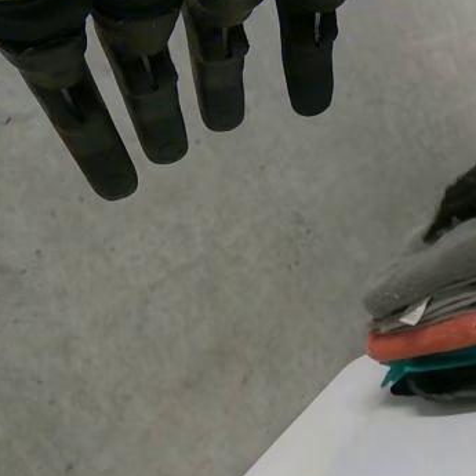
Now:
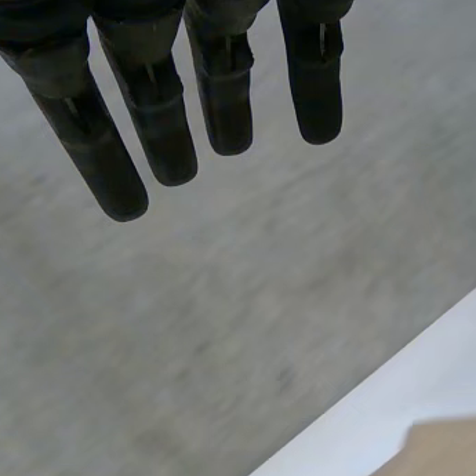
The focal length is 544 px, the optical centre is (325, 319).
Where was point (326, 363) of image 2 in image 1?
[204, 464]
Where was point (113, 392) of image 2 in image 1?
out of view
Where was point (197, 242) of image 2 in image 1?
[62, 352]
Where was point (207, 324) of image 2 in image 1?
[76, 441]
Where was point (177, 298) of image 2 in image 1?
[40, 417]
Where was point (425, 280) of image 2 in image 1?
[296, 367]
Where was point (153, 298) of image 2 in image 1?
[13, 420]
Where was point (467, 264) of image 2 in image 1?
[333, 346]
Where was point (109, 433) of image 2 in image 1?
out of view
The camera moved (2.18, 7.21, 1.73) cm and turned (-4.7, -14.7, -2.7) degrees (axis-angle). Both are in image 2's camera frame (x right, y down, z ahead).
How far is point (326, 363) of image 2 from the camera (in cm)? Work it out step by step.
Same point in image 1: (204, 464)
Lens distortion: small
Without the rotation = (204, 464) rotated by (4.7, 14.7, 2.7) degrees = (341, 412)
Disparity in y = 412 - 363 = 49 px
Pixels from centre = 412 - 319 = 93 px
Depth = (focal length * move down - pixels from centre * move ahead) / disparity = (544 * 7.21 - 93 * 1.73) / 49 = (3922.24 - 160.89) / 49 = 3761.35 / 49 = 76.8 cm
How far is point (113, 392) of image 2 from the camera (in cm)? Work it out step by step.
Same point in image 1: out of view, so can't triangulate
Depth by eye ≈ 61.6 cm
